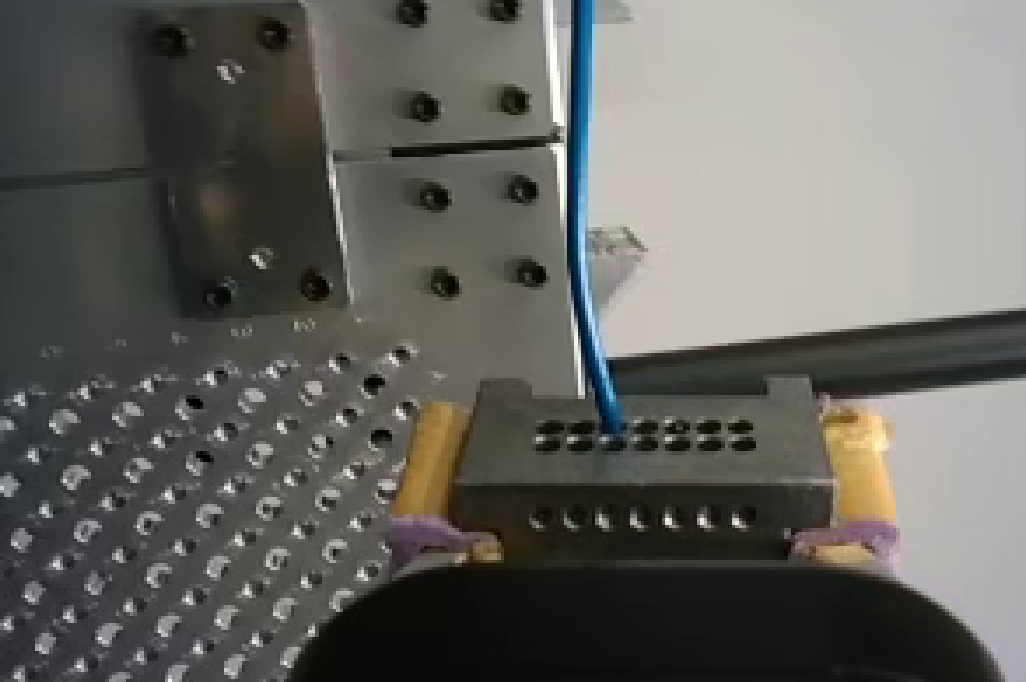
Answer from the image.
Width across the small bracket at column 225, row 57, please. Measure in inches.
2.0
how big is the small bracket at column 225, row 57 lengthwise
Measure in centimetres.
9.7
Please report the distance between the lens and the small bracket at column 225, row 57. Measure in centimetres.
33.0
